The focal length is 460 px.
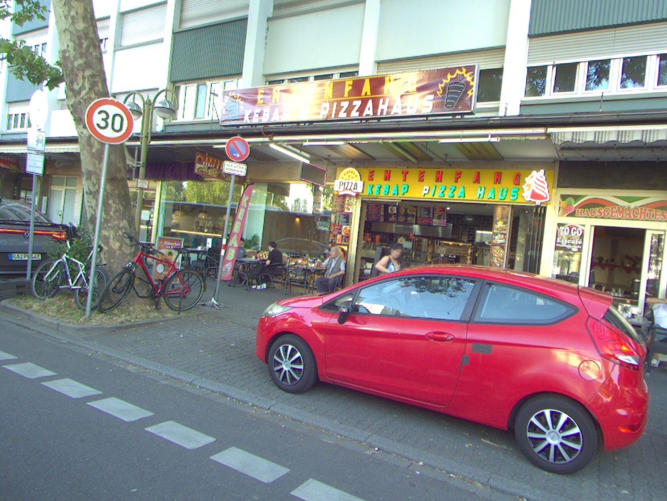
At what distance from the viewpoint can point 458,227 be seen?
51.1 feet

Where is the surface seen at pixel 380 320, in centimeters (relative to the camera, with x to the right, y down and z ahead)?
(44, 63, 421)

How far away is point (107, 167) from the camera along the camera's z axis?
21.1 ft

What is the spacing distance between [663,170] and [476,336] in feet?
21.2

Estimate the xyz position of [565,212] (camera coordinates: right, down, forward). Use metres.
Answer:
(4.47, -0.71, 8.61)

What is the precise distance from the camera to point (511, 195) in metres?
9.08

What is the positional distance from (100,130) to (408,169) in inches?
248

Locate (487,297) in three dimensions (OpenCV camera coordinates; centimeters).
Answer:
(134, 39, 390)

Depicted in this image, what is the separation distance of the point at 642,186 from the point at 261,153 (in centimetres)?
843

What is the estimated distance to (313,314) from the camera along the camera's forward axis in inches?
180

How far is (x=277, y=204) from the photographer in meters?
13.5

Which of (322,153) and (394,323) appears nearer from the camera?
(394,323)

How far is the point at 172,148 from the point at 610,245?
12181 millimetres

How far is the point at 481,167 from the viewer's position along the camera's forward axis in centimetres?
953

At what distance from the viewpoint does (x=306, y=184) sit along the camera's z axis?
11.9 metres

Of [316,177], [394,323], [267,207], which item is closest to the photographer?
[394,323]

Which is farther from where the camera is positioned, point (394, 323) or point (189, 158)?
point (189, 158)

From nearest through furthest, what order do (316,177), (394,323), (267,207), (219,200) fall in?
1. (394,323)
2. (316,177)
3. (267,207)
4. (219,200)

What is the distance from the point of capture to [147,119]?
10.2 meters

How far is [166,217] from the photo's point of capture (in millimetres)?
15076

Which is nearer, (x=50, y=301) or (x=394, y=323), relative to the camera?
(x=394, y=323)

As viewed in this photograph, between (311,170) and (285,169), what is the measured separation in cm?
199

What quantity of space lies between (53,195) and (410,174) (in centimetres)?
1554
